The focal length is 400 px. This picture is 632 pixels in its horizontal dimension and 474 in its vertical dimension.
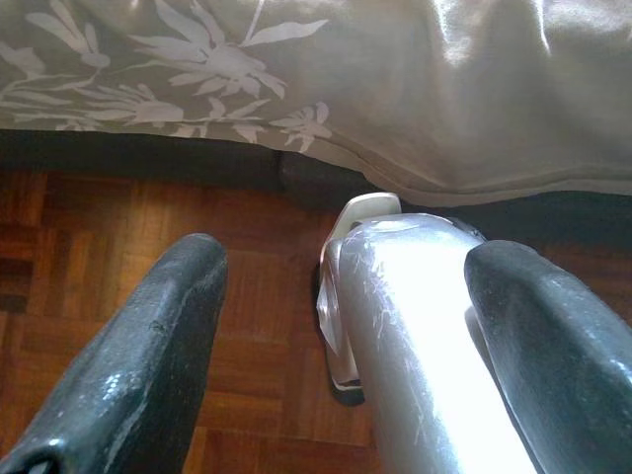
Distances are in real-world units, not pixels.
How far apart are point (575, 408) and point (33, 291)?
73.2cm

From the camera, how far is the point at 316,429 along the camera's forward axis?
603 mm

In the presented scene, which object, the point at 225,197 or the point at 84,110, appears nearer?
the point at 84,110

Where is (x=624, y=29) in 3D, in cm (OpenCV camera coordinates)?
(14.1, -9.5, 18.1)

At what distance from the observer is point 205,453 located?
1.982 ft

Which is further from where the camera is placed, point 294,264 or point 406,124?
point 294,264

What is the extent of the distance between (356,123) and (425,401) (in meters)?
0.217

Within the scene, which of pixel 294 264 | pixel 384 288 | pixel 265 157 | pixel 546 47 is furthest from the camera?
pixel 294 264

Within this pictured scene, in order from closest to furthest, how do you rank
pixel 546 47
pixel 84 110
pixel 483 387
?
pixel 483 387
pixel 546 47
pixel 84 110

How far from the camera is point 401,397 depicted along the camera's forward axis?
0.104m

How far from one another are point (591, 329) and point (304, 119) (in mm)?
274

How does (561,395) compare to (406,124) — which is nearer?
(561,395)

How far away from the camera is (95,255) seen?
0.616 meters

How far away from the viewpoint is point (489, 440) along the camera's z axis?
0.277 feet

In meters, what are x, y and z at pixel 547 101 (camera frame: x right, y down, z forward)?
(0.125, -0.073, 0.213)

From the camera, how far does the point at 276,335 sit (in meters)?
0.610

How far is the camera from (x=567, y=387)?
6.5cm

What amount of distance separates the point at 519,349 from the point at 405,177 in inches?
9.51

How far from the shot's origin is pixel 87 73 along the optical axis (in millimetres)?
254

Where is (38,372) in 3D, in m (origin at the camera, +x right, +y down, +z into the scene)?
(-0.423, 0.209, 0.601)

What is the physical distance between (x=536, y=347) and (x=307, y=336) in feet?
1.828

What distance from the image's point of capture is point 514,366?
7.9 centimetres

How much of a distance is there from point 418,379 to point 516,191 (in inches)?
10.15
